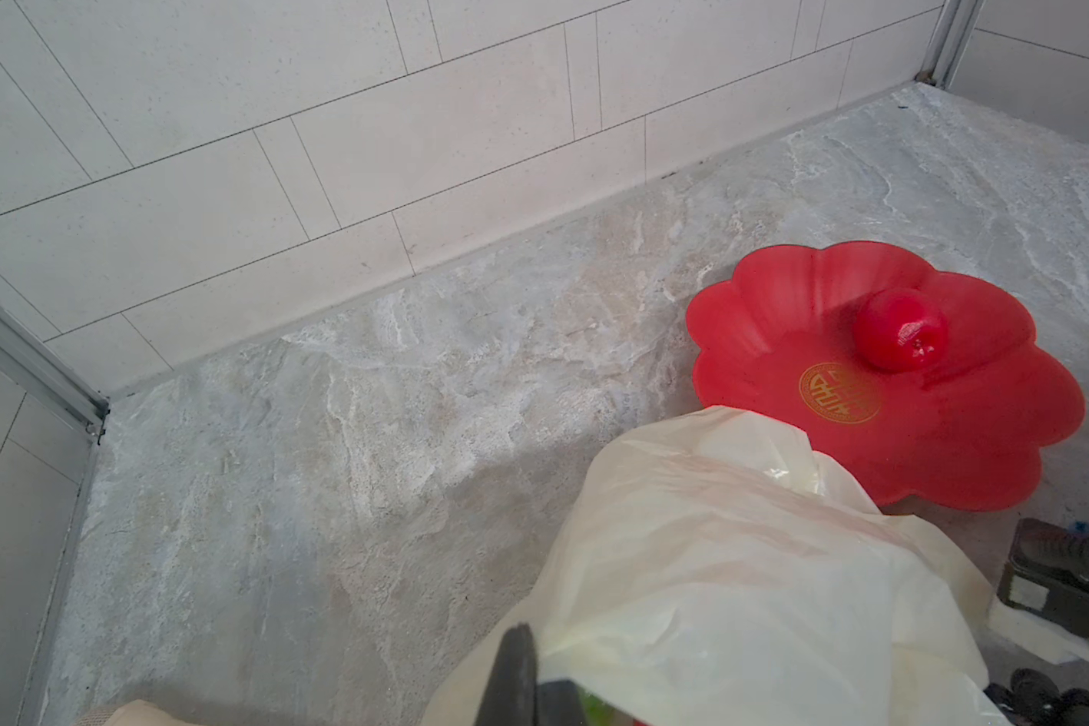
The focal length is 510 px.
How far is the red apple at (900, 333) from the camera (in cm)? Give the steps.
Actual size ≈ 6.3 cm
Endpoints: (900, 288), (900, 371)
Apparent size = 371 - 288 = 83 px
Distance = focal length · actual size / apparent size = 510 · 6.3 / 83 = 38.7 cm
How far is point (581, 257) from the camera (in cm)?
56.3
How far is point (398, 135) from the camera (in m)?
0.541
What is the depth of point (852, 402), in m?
0.403
